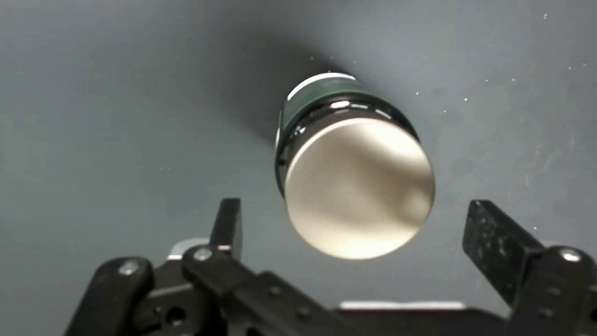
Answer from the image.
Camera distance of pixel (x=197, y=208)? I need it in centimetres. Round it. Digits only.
29
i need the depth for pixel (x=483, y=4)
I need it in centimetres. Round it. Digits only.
25
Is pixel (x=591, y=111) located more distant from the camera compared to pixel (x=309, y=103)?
Yes.
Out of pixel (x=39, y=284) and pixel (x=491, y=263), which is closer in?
pixel (x=491, y=263)
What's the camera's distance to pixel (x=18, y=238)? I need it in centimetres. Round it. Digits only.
29
